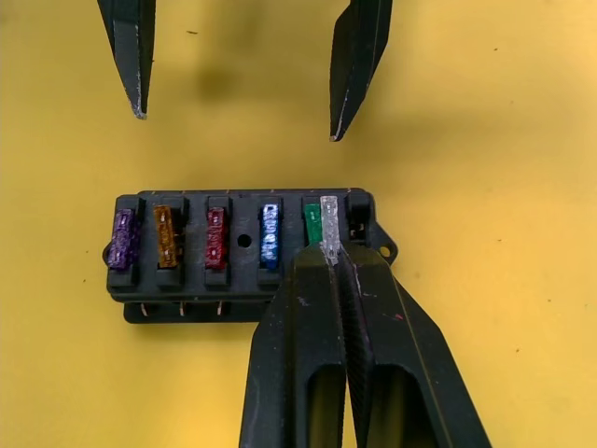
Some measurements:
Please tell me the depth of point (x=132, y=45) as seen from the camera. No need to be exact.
11 centimetres.
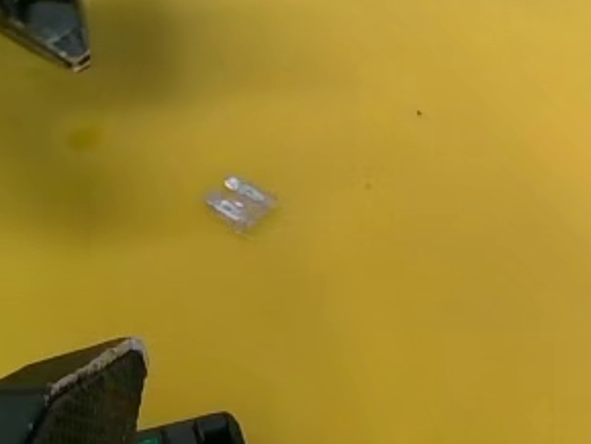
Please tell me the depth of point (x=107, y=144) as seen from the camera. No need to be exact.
27 centimetres.
